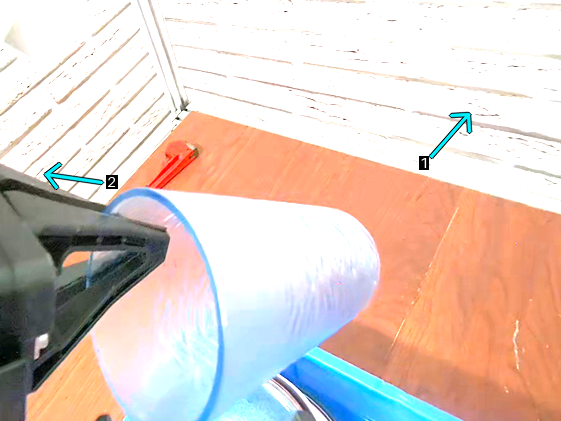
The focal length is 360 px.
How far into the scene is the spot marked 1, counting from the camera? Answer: 54.8 cm.
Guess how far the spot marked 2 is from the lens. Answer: 57.8 cm.
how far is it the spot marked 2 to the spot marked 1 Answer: 66.8 cm.
